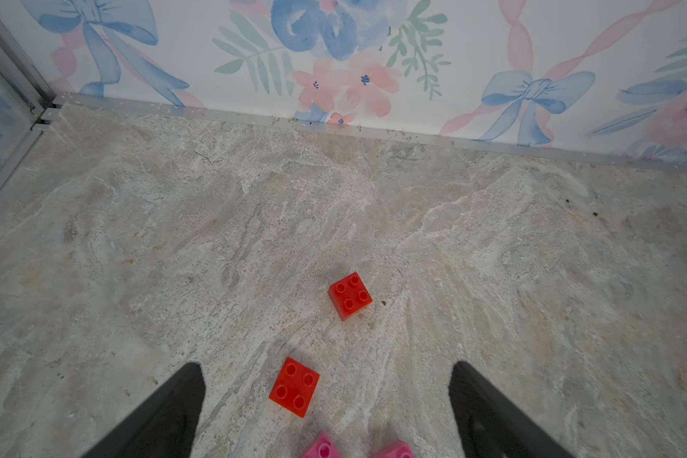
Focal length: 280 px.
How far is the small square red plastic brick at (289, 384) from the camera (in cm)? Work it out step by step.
Actual span: about 3.1 cm
Edge pixels: (277, 379), (312, 395)
Span in the image = sqrt((312 - 277)^2 + (395 - 379)^2) = 38 px
Depth = focal length * actual span / span in the image = 280 * 3.1 / 38 = 22.8 cm
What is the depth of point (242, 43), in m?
0.34
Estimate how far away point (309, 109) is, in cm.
41.1
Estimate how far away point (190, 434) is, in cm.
8.5
